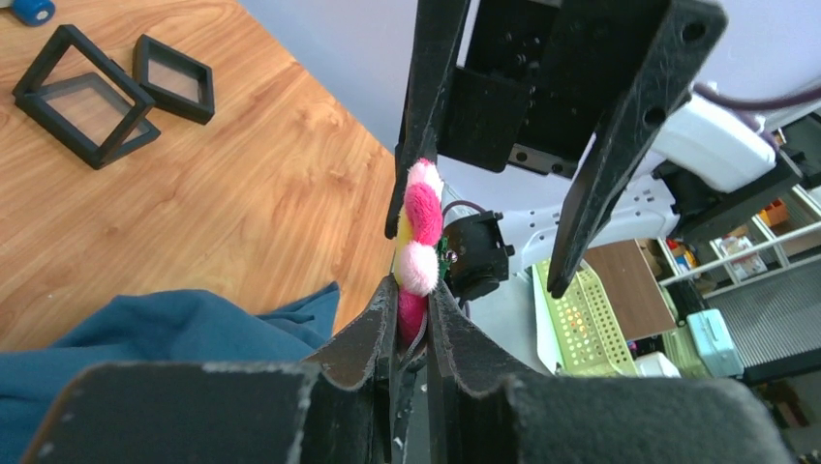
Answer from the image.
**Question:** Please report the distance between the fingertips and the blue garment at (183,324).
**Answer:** 16.1 centimeters in a straight line.

